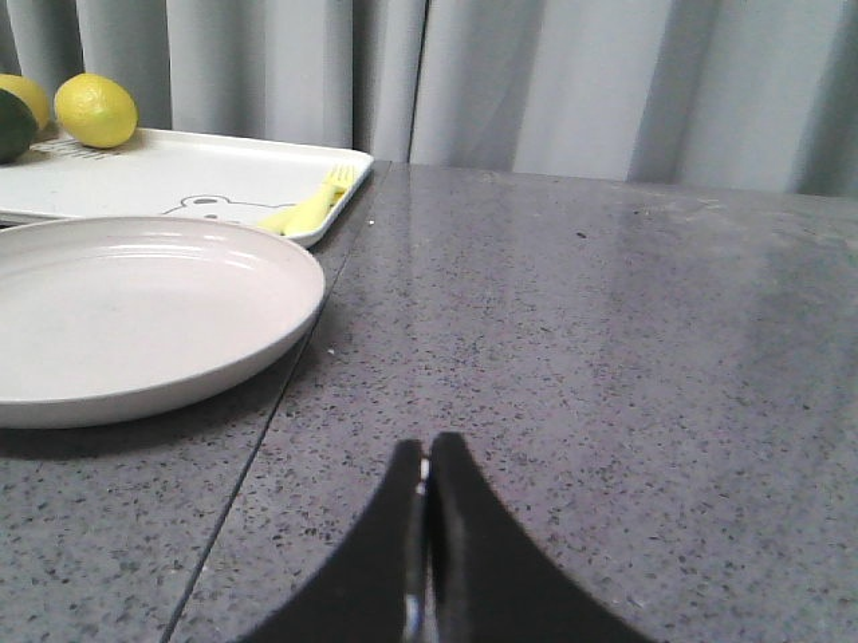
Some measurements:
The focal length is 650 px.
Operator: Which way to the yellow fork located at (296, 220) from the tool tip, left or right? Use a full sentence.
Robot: The yellow fork located at (296, 220) lies to the gripper's left.
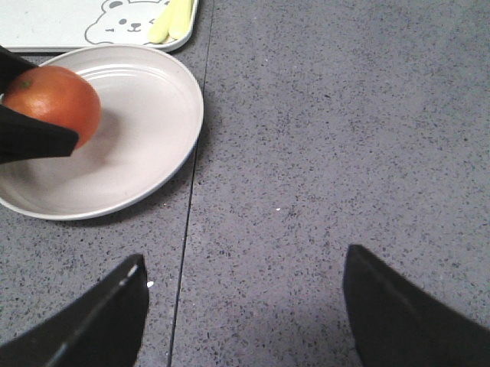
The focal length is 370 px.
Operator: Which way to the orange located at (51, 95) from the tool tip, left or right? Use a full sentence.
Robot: The orange located at (51, 95) lies to the gripper's left.
